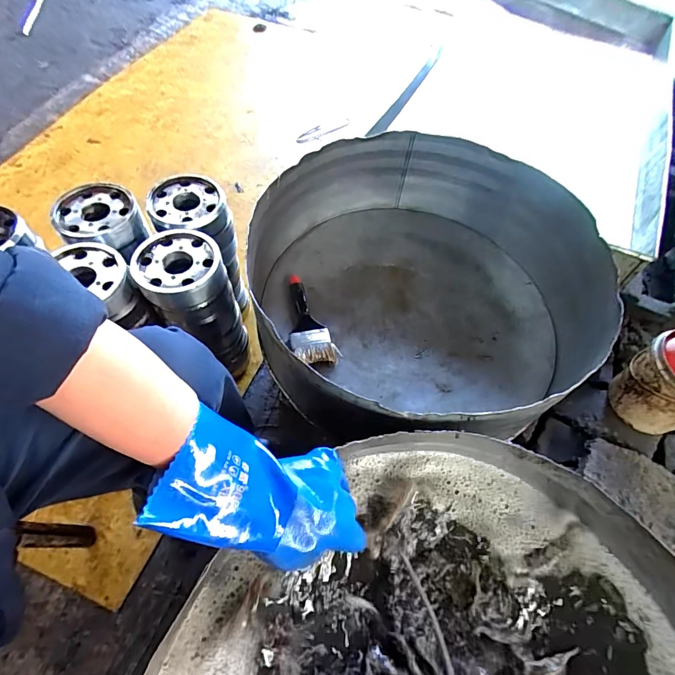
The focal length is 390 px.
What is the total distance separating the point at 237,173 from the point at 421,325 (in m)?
0.802

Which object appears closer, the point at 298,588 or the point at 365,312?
the point at 298,588

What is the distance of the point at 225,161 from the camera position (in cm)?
121.4

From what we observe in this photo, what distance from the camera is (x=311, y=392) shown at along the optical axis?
0.547m

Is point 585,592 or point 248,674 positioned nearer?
point 248,674

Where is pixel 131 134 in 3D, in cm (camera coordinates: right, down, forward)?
(-62.8, -61.8, 119.9)

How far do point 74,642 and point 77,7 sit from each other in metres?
1.999

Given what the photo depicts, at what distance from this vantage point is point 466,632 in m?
0.429

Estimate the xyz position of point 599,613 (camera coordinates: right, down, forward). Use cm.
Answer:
(29.7, 31.3, 44.5)

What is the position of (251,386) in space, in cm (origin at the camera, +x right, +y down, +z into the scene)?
(-19.4, 11.0, 88.6)

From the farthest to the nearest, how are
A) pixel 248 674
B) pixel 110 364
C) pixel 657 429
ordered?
pixel 657 429 → pixel 248 674 → pixel 110 364

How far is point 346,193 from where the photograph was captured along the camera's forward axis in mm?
825

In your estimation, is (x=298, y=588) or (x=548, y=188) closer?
(x=298, y=588)

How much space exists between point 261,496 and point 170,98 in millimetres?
1390

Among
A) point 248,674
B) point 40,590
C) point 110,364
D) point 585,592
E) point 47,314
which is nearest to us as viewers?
point 47,314

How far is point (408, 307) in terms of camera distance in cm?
76.3

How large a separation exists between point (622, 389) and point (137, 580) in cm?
98.6

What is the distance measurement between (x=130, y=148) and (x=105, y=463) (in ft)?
3.614

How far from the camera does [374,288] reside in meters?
0.785

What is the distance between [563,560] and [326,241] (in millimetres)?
660

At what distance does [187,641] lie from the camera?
0.391m

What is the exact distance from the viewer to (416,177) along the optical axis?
2.684 feet

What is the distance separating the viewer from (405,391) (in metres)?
0.687
